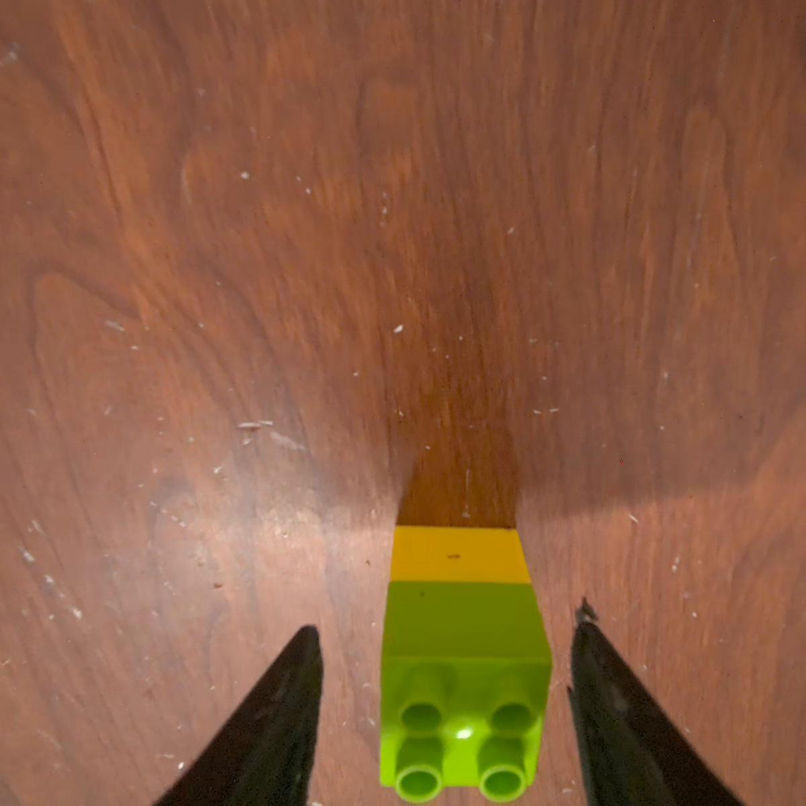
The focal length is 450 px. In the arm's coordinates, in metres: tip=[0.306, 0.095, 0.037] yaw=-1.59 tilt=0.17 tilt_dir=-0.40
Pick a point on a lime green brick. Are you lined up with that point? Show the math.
Lime green brick: pixel (466, 645)
Spot straight below the gripper: (462, 658)
Error right in the image ≈ 0.000 m
Error up in the image ≈ 0.012 m
Image right, in the arm's axes = (cos(yaw), sin(yaw)) = (cos(-1.59), sin(-1.59)) = (-0.019, -1.000)
Image up, in the arm's axes = (-sin(yaw), cos(yaw)) = (1.000, -0.019)
Move = error right × image right + error up × image up = 0.000 × (-0.019, -1.000) + 0.012 × (1.000, -0.019) = (0.012, 0.000) m
Target = tip + move = (0.306, 0.095) + (0.012, 0.000) = (0.318, 0.095) m
Length of the move = √(0.012² + 0.000²) = 0.012 m
Lined up (within 0.02 m)? 0.012 < 0.02, so yes
